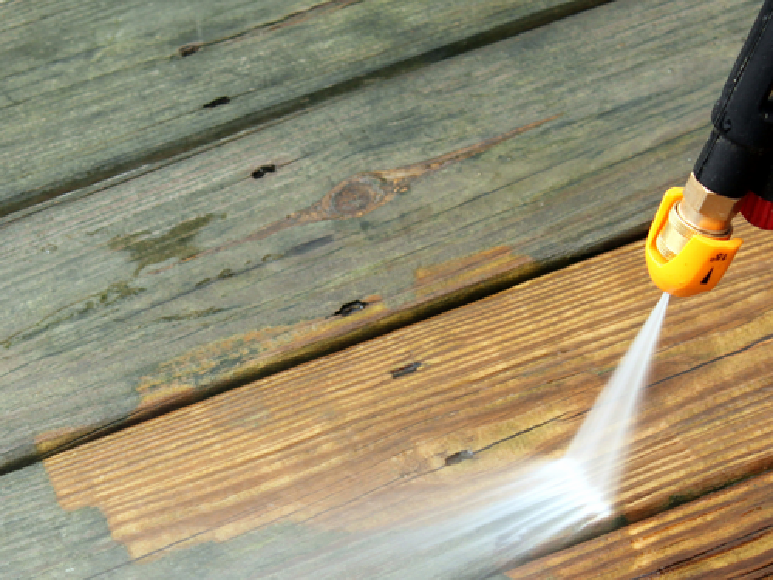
Q1. I'd like to know the width of the spray nozzle. [millimetres]
A1. 30 mm

Q2. How much jaw opening does the brass fitting require? [millimetres]
A2. 20 mm

Q3. What depth does the camera see the brass fitting at? [millimetres]
A3. 398 mm

Q4. distance from camera to the spray nozzle? [millimetres]
A4. 397 mm

